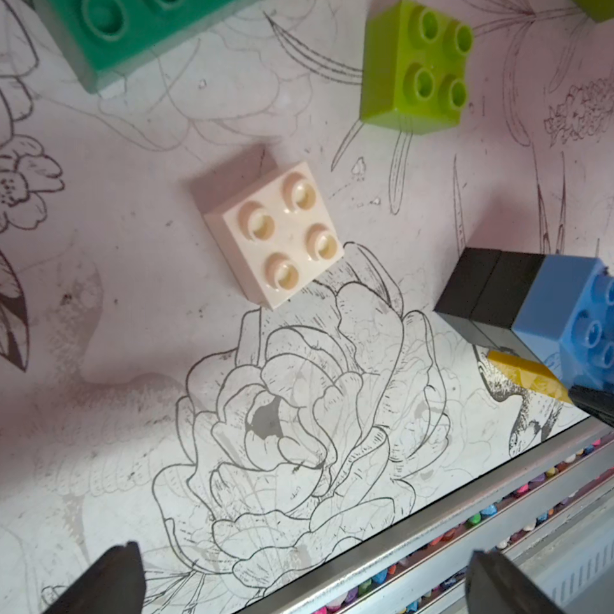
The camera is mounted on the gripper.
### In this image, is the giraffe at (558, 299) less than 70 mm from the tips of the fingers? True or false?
false

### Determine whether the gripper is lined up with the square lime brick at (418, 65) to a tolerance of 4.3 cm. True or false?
false

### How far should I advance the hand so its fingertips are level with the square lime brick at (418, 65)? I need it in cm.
Looks like 10.0 cm.

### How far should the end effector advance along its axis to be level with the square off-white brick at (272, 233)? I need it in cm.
About 6.1 cm along the axis.

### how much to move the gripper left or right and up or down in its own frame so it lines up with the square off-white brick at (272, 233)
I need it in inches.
Go 0.4 in to the left and 2.2 in up.

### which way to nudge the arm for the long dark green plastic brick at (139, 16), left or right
Should be left.

